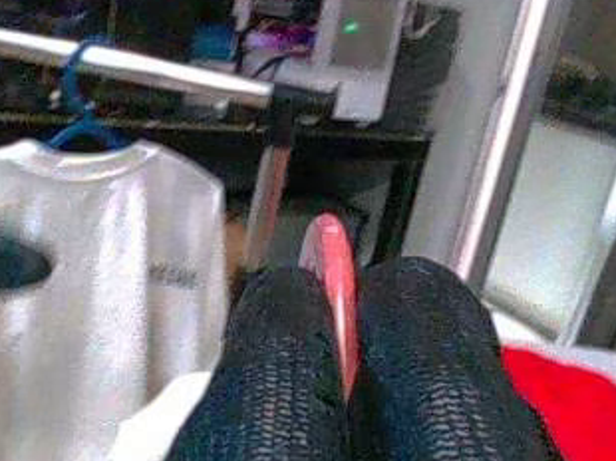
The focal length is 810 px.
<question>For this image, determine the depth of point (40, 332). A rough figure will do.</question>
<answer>It's 28in away.</answer>
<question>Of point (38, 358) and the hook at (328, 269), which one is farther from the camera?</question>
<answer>The farther one is point (38, 358).</answer>
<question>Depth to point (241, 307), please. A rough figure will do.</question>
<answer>3in from the camera.</answer>
